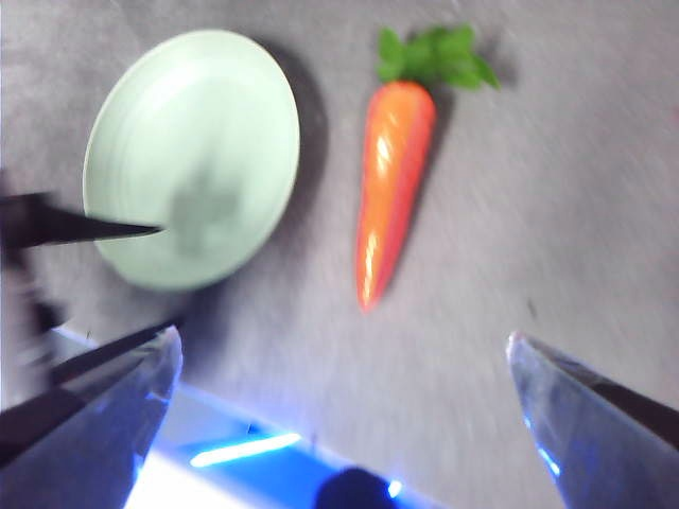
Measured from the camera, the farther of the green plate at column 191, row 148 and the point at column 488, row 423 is the green plate at column 191, row 148.
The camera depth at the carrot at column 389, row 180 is 29 centimeters.
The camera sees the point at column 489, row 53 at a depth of 32 centimeters.
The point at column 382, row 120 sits 29 centimeters from the camera.
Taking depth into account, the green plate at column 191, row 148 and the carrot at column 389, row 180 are 19 centimeters apart.
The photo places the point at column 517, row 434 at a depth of 28 centimeters.
